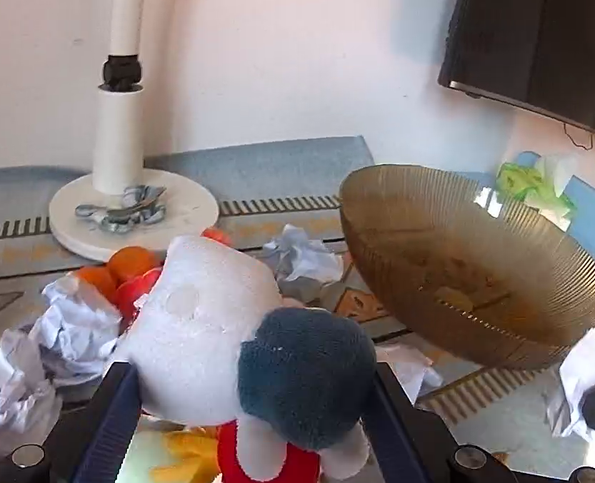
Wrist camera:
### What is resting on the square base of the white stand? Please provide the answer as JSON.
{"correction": "The base of the white stand is round, not square.", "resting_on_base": "a small grey patterned item"}

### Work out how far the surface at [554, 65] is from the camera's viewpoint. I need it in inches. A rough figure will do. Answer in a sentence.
The distance from the camera to the surface at [554, 65] is 22 in.

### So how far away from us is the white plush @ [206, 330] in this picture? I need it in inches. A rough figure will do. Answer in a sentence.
The camera is separated from the white plush @ [206, 330] by 4 in.

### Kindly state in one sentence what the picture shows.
The picture shows a gripper grasping a soft plush item over a cluttered, cloth-covered surface with a large translucent bowl and crumpled paper.

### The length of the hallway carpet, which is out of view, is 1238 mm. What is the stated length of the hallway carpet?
1238 mm

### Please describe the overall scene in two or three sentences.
A gripper holds a soft plush item with white and dark blue-grey parts above a surface covered with a patterned cloth. Crumpled white paper, some orange and red items, and a large amber-tinted ribbed bowl are spread around it. A white stand with a round base is in the background near a pale wall, and part of a dark screen is visible at the upper right.

